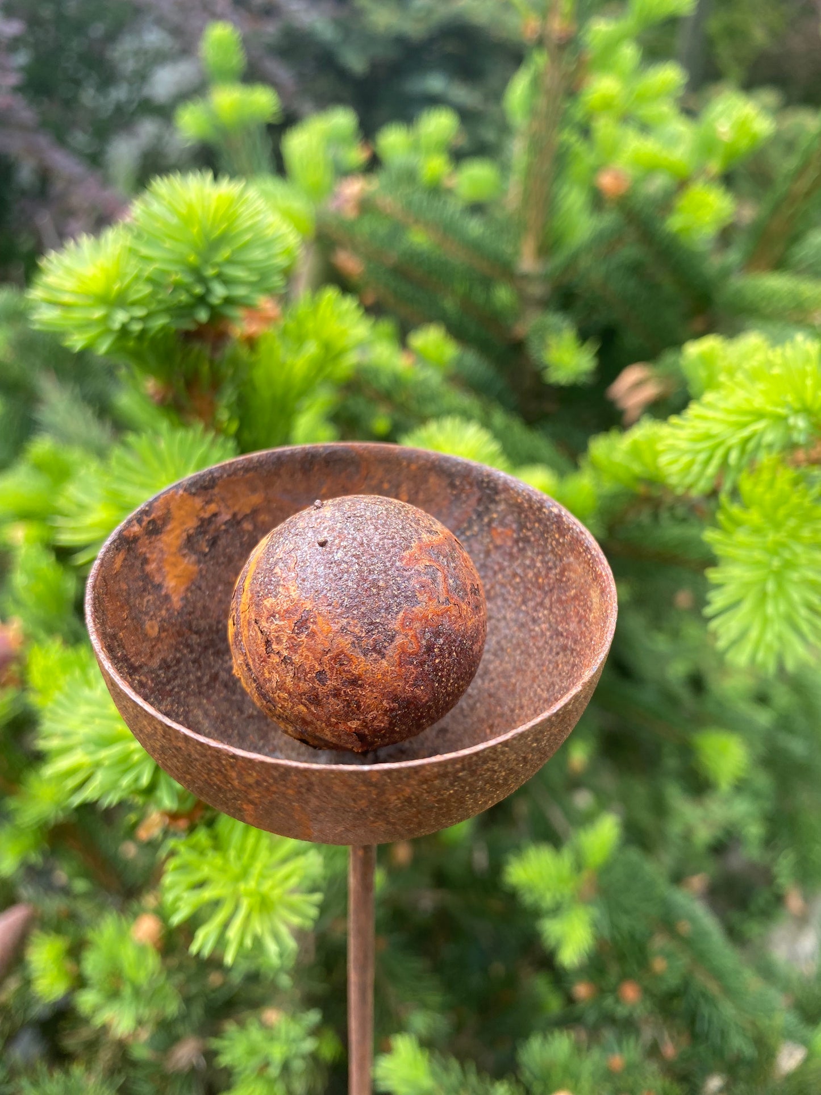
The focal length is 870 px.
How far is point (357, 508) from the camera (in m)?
0.14
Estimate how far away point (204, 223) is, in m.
0.18
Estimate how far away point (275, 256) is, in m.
0.19
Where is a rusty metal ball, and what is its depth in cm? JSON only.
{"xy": [358, 622], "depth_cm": 13.2}
